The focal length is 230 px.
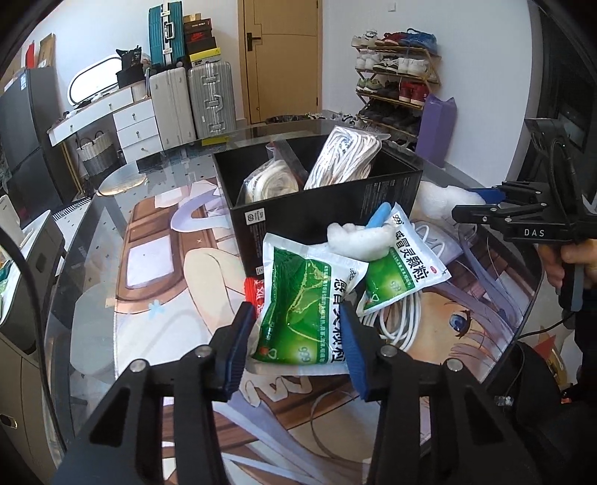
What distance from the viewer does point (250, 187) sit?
7.77 inches

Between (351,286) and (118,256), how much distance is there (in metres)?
0.258

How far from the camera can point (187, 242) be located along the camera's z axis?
0.225 meters

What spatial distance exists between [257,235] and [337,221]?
0.066 meters

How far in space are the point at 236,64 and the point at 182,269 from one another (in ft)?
7.849

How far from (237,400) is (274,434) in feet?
0.105

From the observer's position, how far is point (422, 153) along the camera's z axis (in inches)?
50.52

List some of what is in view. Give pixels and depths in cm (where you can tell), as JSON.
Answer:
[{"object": "black box", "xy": [328, 209], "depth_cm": 16.9}, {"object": "coiled white cable", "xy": [395, 321]}, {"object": "red packet", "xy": [254, 290], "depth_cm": 16.0}]

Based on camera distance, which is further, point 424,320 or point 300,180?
point 300,180

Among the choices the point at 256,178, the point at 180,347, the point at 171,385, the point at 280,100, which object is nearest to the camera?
the point at 171,385

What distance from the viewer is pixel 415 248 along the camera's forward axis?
0.151 meters

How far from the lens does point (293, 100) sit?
87.01 inches

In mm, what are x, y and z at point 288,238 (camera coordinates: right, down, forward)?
(-7, -7, 170)

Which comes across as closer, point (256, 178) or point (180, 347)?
point (180, 347)

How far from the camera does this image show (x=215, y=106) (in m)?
1.480

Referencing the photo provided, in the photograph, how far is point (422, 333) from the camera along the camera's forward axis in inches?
5.87

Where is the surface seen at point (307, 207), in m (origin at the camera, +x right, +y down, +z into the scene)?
(0.007, -0.028, 0.160)

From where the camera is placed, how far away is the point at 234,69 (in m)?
1.690
